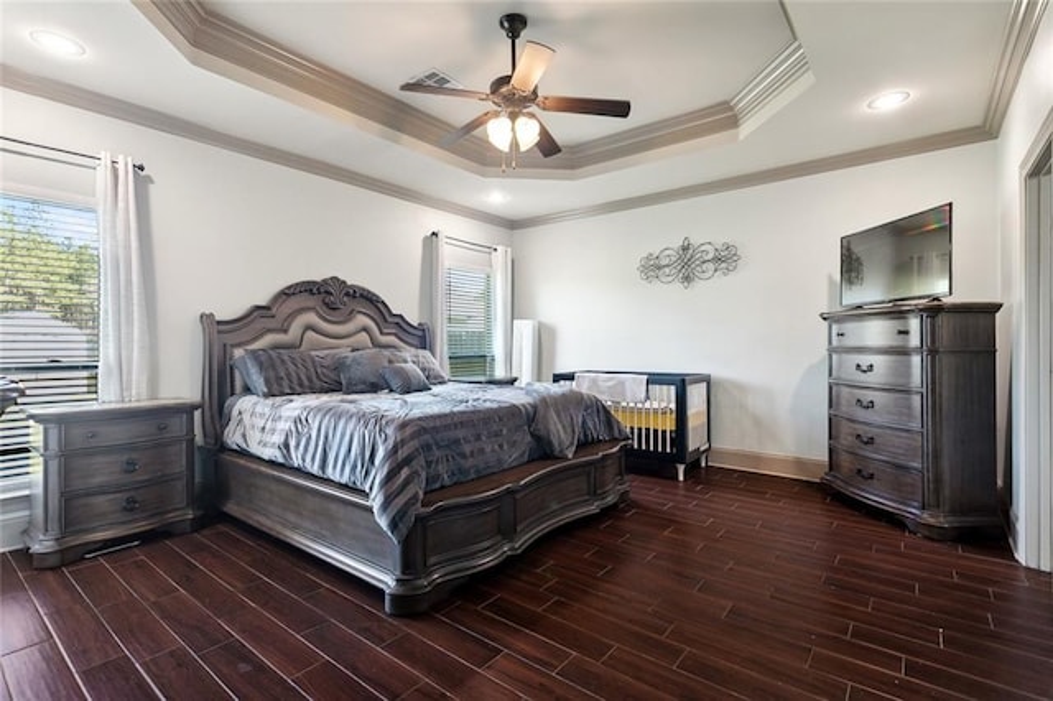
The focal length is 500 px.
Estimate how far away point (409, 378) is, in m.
3.820
